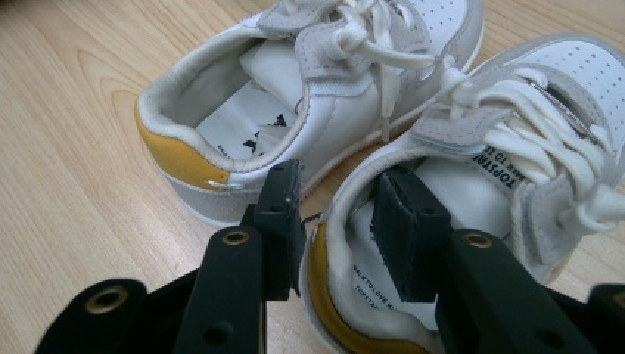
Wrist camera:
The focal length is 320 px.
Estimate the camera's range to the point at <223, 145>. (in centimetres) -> 13.8 centimetres
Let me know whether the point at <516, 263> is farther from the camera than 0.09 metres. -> No
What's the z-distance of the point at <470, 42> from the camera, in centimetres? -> 13.7 centimetres
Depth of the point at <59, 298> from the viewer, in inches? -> 6.0 inches
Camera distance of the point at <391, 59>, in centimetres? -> 10.3 centimetres
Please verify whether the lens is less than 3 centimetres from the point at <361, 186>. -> No
